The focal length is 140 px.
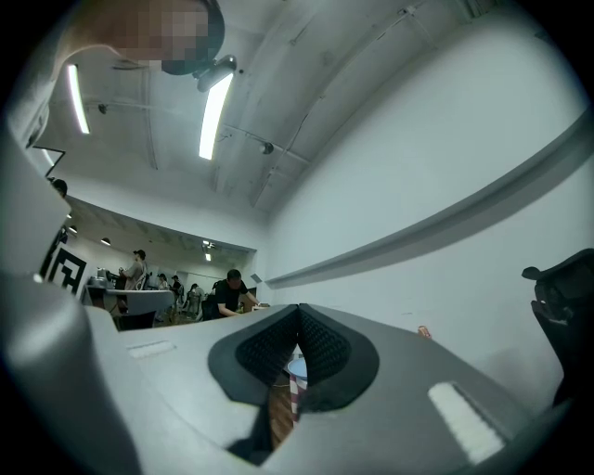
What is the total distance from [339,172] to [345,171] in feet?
0.336

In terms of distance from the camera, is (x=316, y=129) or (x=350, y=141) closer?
(x=350, y=141)

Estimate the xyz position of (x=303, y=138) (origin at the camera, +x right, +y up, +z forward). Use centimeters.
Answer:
(5.6, 130.9, 169.0)

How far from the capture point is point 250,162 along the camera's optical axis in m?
2.213

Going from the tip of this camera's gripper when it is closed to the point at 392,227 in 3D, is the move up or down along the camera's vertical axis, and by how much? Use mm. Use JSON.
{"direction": "up", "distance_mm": 95}

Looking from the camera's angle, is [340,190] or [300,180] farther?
[300,180]

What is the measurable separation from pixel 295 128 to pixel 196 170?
225.8cm

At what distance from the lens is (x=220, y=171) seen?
2.256 m

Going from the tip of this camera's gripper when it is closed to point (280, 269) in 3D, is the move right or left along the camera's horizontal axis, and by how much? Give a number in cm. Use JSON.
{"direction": "left", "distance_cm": 25.8}

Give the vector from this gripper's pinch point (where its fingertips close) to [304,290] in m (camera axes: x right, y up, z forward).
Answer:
(0.080, -0.632, 1.526)

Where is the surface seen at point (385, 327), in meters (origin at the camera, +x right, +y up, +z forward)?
(0.049, -0.053, 0.063)

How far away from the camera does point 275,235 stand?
257.9 cm

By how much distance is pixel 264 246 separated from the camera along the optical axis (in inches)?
112.26

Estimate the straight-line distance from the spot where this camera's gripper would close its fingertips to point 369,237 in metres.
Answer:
0.935

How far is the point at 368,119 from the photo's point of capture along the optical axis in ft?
3.612

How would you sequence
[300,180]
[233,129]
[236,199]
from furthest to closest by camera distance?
[236,199] > [300,180] > [233,129]

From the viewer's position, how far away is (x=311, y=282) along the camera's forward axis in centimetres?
157.1

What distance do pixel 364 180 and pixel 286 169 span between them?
4.814ft

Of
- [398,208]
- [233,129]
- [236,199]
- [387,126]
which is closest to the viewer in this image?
[398,208]

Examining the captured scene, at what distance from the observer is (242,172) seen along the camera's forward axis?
7.871 feet

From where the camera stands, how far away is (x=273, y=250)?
2.456 m

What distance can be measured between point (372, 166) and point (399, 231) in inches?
23.29

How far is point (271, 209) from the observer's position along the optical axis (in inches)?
125.39

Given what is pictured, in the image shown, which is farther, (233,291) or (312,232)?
(233,291)

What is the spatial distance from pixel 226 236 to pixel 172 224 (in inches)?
42.09

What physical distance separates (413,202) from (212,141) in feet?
7.012

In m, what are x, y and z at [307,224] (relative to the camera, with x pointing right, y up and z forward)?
(0.105, 0.127, 1.663)
